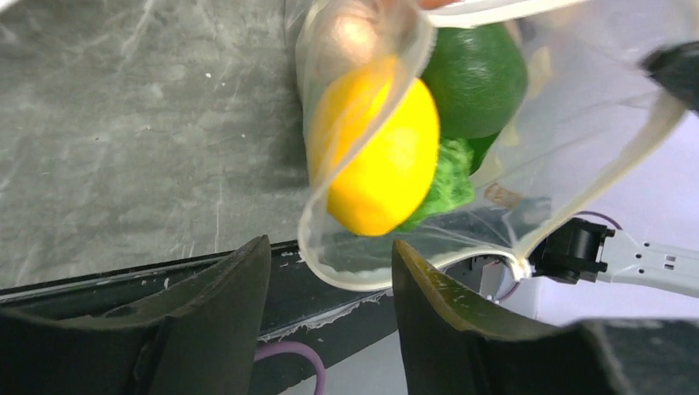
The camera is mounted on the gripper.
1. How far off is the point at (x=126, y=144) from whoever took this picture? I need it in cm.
About 20.4 cm.
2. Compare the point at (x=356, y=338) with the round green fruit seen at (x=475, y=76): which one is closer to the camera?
The round green fruit seen at (x=475, y=76).
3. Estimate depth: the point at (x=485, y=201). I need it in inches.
About 9.4 in.
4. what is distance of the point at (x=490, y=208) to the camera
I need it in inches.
About 9.3 in.
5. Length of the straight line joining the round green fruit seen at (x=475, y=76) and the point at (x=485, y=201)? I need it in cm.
About 8.8 cm.
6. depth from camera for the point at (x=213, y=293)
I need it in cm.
About 8.6 cm.
